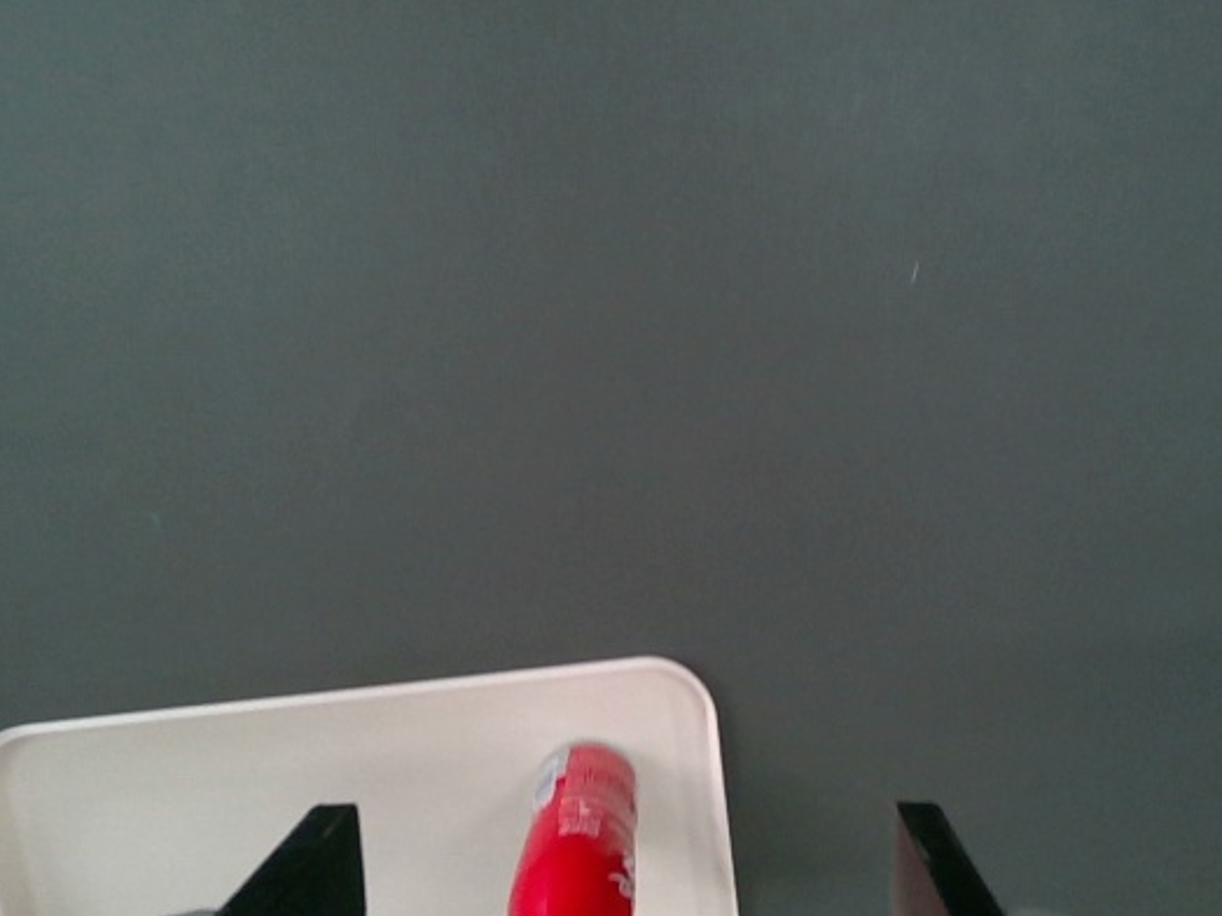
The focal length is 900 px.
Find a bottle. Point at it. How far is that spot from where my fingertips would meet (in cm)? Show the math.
Where the fingertips would meet: pixel (617, 820), depth ≈ 15.5 cm
Bottle: pixel (573, 882), depth ≈ 34.9 cm
Ahead = object depth - fingertip depth = 34.9 - 15.5 = 19.4 cm
Right of the fingertips ≈ -2.9 cm
Down from the fingertips ≈ 9.1 cm
Total distance = √(ahead² + right² + down²) = √(19.4² + (-2.9)² + 9.1²) = 21.6 cm
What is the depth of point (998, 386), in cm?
44.1
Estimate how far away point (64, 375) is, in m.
0.413
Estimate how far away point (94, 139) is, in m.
0.396
